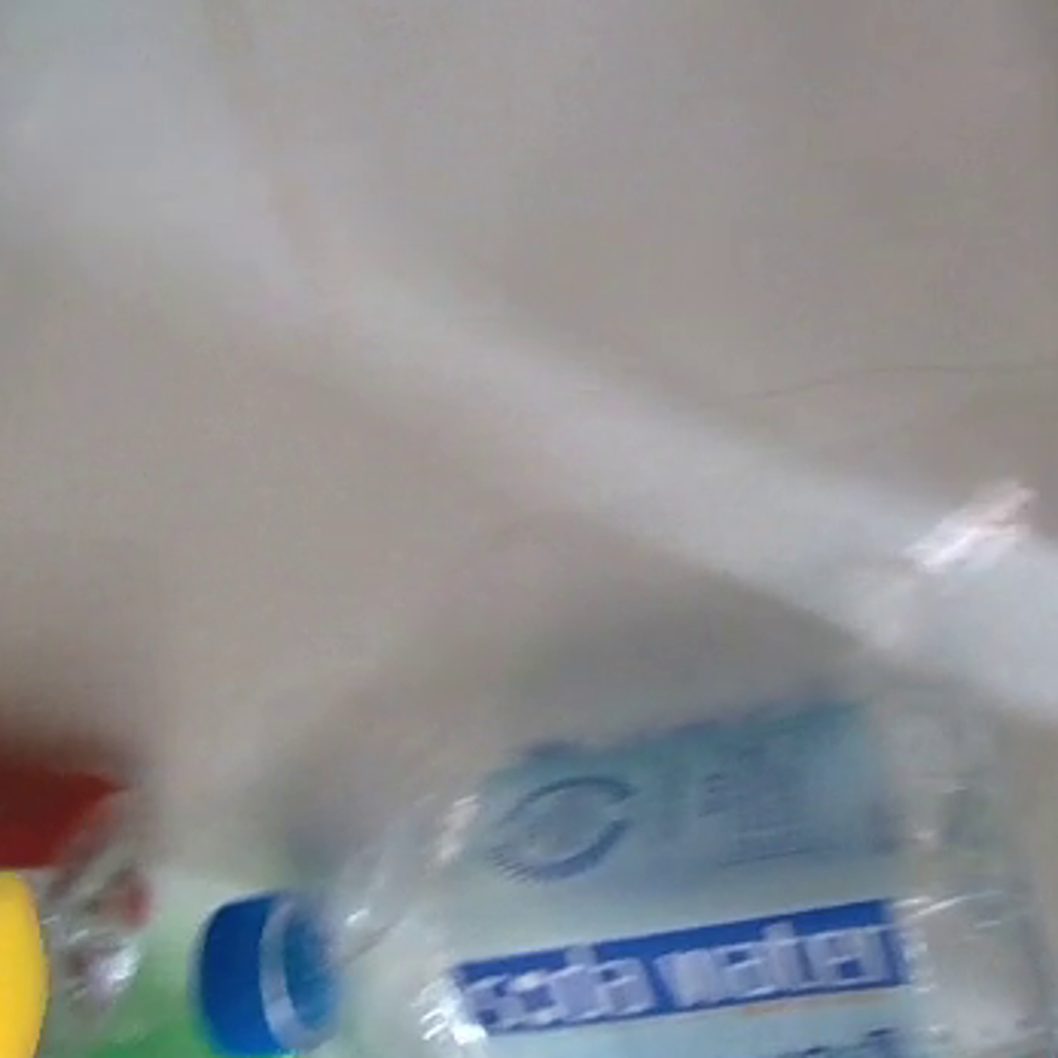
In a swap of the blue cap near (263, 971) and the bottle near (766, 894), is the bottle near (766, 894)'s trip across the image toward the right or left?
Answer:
left
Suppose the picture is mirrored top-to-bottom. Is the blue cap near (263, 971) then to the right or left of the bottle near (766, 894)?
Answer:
left
